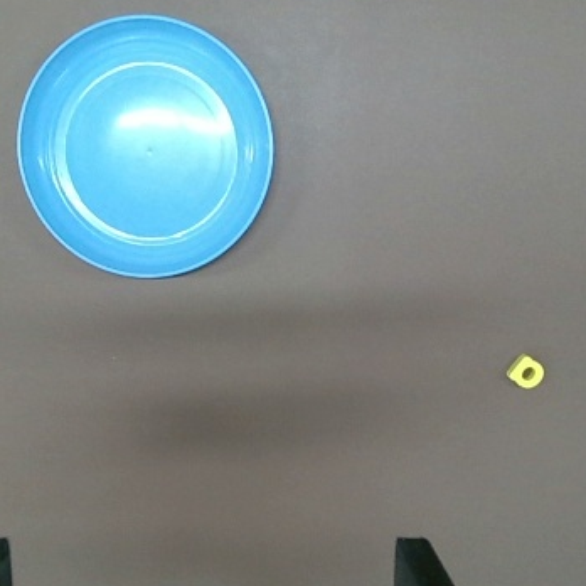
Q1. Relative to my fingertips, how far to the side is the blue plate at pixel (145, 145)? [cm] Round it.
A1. 7 cm left.

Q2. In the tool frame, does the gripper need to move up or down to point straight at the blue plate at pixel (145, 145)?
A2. You'd move up.

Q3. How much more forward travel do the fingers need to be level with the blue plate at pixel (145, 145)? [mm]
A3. Close to 371 mm.

